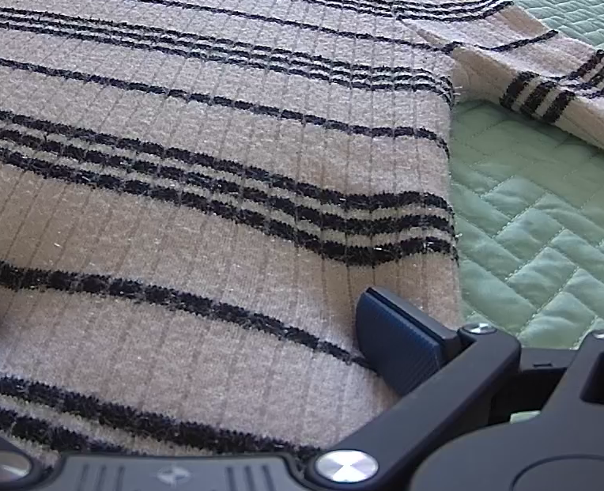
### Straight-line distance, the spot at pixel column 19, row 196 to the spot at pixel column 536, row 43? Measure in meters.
0.288

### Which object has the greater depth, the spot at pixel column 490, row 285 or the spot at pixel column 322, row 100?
spot at pixel column 322, row 100

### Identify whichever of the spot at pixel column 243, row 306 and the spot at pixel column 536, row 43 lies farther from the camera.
spot at pixel column 536, row 43

